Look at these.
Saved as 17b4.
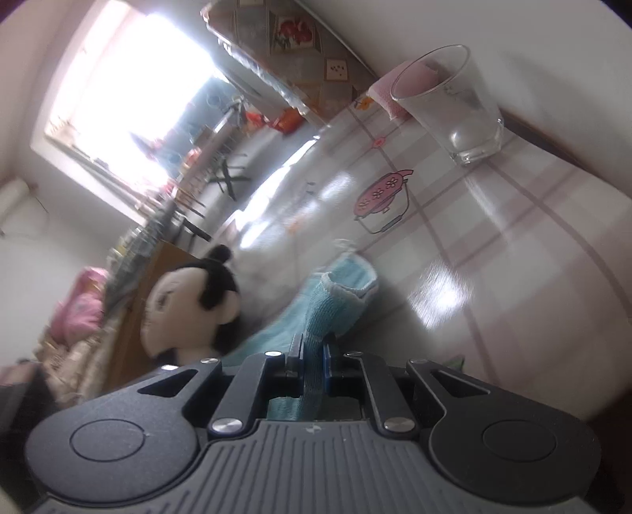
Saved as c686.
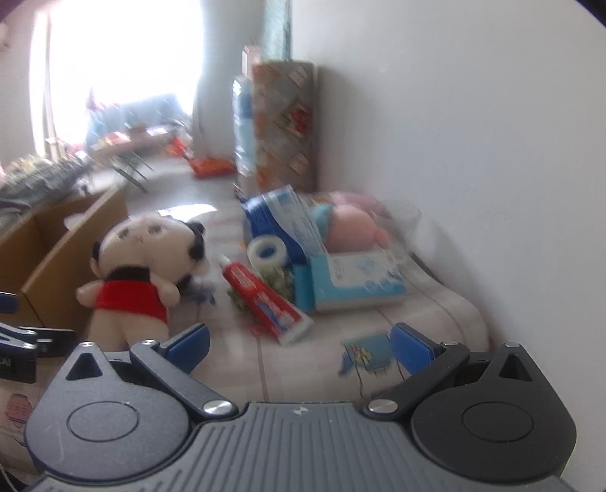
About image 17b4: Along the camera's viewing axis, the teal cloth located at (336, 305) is 0.121 m out.
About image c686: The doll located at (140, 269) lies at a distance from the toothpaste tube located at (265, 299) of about 0.146 m.
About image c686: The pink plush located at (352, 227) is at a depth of 0.384 m.
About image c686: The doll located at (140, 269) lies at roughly 0.278 m from the camera.
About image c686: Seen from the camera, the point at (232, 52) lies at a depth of 2.011 m.
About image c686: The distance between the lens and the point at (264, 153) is 0.868 m.
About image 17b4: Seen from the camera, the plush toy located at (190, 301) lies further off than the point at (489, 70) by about 0.116 m.
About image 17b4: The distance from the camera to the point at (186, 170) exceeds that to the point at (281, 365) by 2.337 m.
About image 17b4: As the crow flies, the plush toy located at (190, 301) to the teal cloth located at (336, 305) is 0.213 m.
